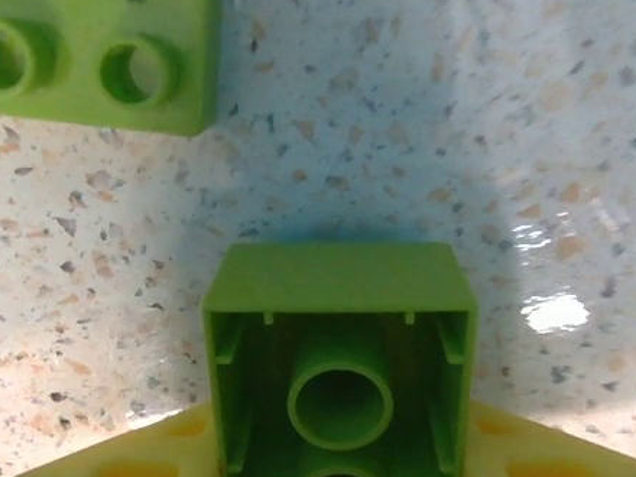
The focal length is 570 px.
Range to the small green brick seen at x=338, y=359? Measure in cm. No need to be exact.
About 7 centimeters

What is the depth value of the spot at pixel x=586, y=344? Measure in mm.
About 93 millimeters

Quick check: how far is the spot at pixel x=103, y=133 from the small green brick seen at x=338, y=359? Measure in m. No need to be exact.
About 0.05 meters

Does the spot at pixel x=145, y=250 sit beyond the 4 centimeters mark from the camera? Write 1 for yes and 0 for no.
1

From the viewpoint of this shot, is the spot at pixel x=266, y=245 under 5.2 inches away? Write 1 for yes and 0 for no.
1

